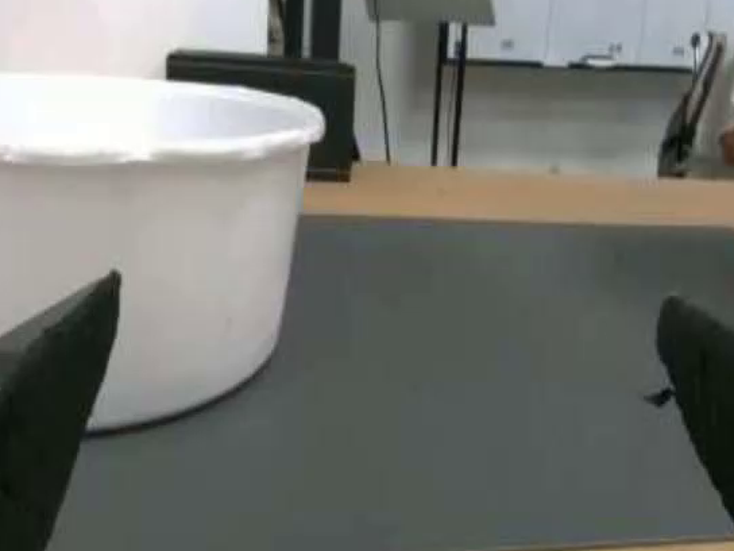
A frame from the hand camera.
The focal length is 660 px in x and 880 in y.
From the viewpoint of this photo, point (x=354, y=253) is 0.498 m away.
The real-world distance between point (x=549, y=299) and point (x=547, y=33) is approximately 2.569 m.
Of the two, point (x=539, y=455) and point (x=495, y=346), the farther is point (x=495, y=346).
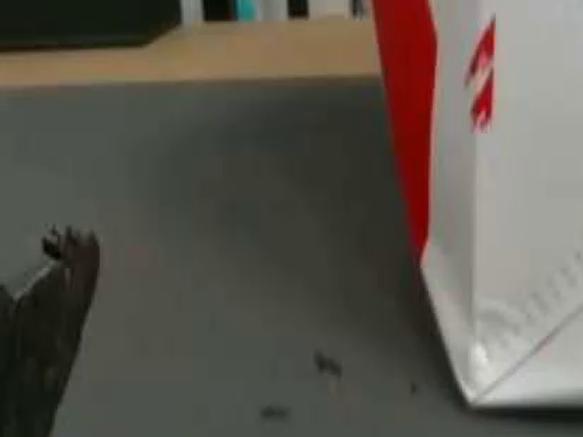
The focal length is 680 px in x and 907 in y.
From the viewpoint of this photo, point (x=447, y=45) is 0.220 m away.
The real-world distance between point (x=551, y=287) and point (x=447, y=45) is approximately 0.069 m.
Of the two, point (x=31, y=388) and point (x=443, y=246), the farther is point (x=443, y=246).
